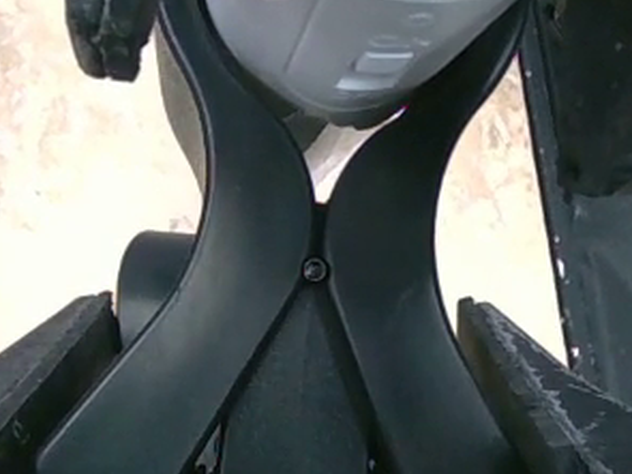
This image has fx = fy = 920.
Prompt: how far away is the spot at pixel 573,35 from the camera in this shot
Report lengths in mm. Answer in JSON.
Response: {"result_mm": 79}

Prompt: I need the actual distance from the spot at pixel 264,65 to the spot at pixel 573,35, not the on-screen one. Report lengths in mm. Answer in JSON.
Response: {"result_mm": 34}

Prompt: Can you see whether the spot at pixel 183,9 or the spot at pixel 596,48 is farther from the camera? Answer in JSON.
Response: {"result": "spot at pixel 183,9"}

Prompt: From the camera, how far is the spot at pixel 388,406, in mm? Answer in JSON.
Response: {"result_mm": 99}

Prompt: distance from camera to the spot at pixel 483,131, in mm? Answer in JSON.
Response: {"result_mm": 492}

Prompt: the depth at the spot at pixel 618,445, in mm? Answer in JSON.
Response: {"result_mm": 89}

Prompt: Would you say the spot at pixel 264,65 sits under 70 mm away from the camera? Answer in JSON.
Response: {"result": false}

